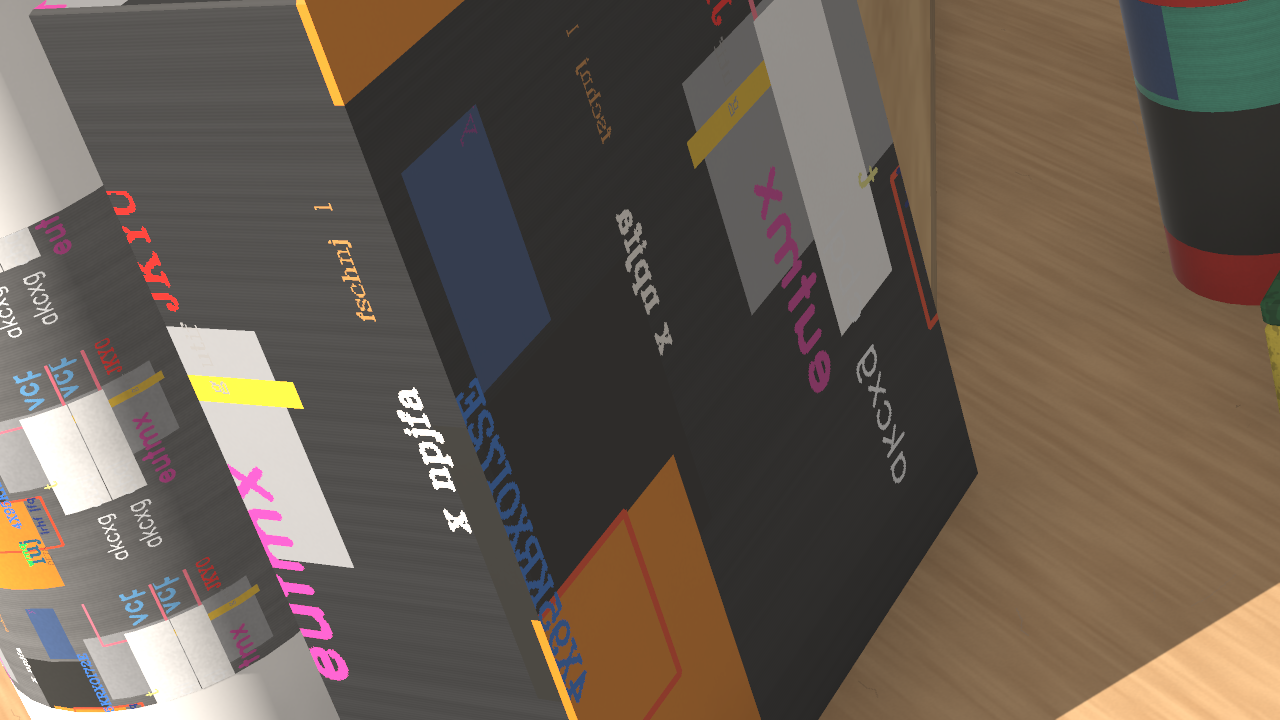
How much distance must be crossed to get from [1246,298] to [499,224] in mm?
265

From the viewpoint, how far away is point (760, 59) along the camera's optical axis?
49.7cm

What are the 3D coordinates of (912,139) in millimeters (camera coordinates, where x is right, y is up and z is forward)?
(82, 66, 737)

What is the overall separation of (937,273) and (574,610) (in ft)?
0.85

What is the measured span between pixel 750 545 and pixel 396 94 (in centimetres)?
14.5

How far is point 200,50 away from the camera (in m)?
0.40

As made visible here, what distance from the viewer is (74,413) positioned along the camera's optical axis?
1.642 feet

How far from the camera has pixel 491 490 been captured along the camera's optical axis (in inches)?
16.85

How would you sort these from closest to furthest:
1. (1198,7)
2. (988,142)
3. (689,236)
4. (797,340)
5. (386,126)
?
1. (386,126)
2. (689,236)
3. (797,340)
4. (1198,7)
5. (988,142)

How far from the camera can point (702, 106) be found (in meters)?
0.48

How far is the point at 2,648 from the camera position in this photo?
0.55 m

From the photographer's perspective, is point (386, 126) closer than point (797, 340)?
Yes

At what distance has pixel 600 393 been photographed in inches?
17.91

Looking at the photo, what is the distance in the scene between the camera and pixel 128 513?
20.22 inches

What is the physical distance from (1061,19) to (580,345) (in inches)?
15.48

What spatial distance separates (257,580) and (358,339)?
12.9 centimetres

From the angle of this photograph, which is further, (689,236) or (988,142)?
(988,142)

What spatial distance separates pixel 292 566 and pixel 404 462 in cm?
4.8

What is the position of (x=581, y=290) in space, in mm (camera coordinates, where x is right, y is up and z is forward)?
(-11, 13, 448)

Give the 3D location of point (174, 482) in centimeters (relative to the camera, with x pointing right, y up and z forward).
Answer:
(-9.8, -2.6, 51.6)

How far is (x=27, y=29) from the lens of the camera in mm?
471

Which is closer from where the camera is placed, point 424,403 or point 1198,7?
point 424,403

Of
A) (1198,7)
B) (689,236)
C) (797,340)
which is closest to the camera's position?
(689,236)
